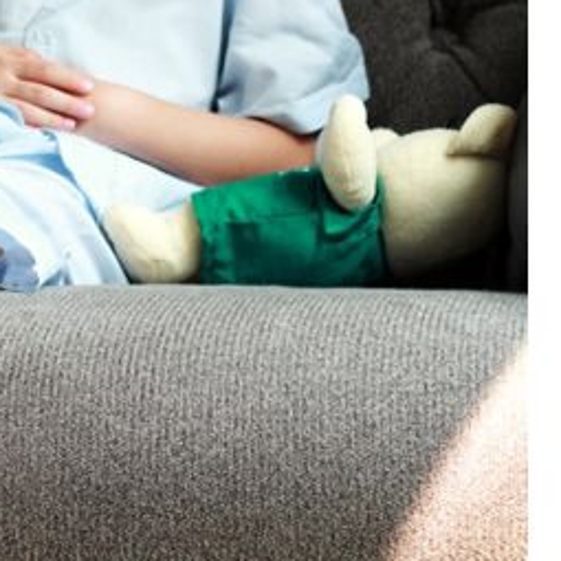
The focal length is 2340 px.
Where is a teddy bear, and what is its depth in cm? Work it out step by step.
Location: (333, 210)
Opposite edges: (122, 258), (504, 170)
Span in the image = sqrt((504 - 122)^2 + (258 - 170)^2) = 392 px
Actual span: about 29.0 cm
Distance from the camera = focal length * actual span / span in the image = 2340 * 29.0 / 392 = 173.1 cm
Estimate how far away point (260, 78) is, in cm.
194.1
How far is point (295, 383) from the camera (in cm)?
142.7
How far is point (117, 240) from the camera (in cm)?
177.4
